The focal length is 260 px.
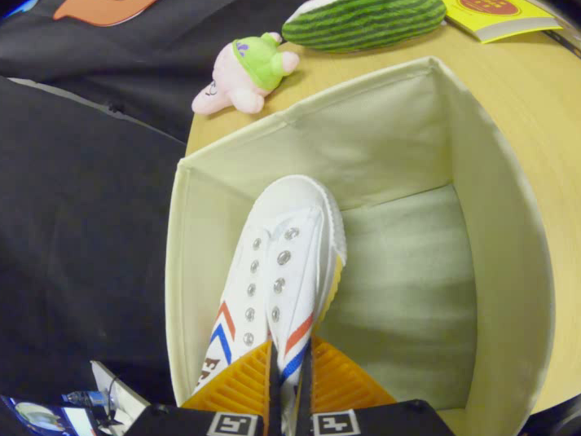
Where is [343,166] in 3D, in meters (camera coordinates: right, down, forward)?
(0.042, -0.047, 0.201)

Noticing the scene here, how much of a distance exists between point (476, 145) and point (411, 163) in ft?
0.278

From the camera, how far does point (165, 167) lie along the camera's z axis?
2.605ft

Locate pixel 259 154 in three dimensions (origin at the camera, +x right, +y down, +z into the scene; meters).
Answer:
(-0.022, -0.053, 0.185)

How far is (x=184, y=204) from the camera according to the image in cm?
18.5

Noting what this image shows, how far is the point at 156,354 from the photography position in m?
0.721

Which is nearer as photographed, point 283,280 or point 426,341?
point 283,280

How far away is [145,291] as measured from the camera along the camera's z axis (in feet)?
2.399

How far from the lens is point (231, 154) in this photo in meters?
0.184

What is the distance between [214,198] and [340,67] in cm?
35.6

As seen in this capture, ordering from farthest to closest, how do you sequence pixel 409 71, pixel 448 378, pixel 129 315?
pixel 129 315 → pixel 448 378 → pixel 409 71

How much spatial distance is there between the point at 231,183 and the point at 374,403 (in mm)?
207

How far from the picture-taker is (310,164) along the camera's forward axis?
7.83 inches

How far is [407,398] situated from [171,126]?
3.220 feet

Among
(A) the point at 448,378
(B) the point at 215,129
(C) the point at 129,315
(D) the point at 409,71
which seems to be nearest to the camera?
(D) the point at 409,71

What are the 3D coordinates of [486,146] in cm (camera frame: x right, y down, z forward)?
(9.5, -4.2, 9.5)

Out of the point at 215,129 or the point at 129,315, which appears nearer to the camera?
the point at 215,129

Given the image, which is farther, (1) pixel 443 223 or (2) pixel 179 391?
(1) pixel 443 223

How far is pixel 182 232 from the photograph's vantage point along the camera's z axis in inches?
6.94

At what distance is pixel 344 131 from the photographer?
0.162 meters

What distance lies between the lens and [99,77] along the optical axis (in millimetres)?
487

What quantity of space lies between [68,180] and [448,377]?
910 millimetres

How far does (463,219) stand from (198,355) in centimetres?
26.3
